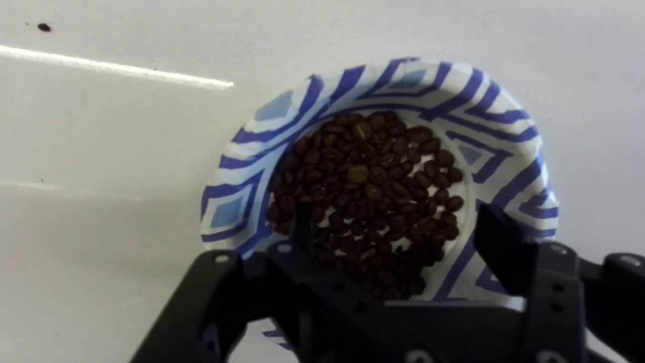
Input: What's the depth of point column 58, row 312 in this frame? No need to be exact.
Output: About 0.21 metres
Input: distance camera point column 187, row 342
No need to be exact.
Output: About 0.08 metres
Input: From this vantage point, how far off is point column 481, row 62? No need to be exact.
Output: About 0.17 metres
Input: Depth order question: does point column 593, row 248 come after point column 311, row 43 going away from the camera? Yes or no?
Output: Yes
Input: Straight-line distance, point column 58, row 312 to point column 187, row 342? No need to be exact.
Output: About 0.18 metres
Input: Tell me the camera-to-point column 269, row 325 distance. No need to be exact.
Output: About 0.17 metres
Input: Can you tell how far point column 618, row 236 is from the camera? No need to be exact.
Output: About 0.20 metres
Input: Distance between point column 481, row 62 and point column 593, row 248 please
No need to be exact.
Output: About 0.12 metres
